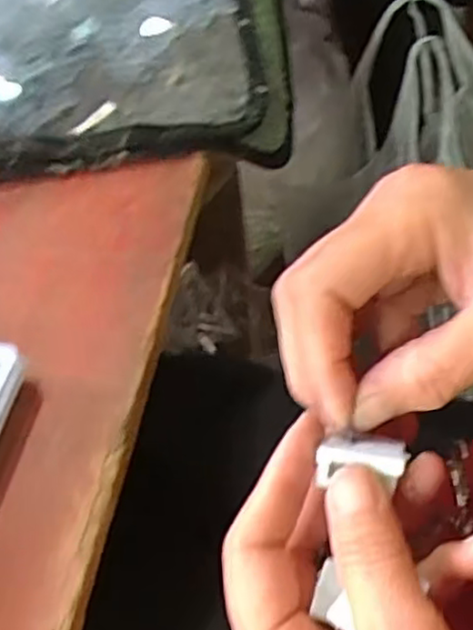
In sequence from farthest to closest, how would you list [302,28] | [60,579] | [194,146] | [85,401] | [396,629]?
[302,28]
[194,146]
[85,401]
[60,579]
[396,629]

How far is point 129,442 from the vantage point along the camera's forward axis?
0.833ft

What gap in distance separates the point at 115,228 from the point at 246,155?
0.08 meters

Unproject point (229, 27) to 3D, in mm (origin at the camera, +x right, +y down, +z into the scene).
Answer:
(-2, -147, 387)

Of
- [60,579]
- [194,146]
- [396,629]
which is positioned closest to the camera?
[396,629]

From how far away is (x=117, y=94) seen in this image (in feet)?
1.17

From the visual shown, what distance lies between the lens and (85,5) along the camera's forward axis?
1.275 feet

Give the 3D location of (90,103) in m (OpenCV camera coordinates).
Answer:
(-0.068, -0.099, 0.353)

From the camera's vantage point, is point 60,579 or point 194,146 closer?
point 60,579

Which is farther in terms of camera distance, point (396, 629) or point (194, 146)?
point (194, 146)

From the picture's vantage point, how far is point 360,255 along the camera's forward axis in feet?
0.66

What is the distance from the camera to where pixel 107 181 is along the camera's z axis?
0.33 m

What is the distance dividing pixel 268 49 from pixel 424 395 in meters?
0.25

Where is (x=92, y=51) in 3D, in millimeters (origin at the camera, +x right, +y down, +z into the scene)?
(-71, -129, 375)

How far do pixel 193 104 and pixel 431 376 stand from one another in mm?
200

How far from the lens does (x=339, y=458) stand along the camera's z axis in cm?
20.5

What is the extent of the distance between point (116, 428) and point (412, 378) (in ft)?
0.36

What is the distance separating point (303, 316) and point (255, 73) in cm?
20.2

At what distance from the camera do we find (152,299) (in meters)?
0.29

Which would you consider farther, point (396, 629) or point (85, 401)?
point (85, 401)

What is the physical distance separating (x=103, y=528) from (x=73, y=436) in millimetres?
37

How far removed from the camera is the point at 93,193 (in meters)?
0.33

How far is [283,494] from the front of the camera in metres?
0.20
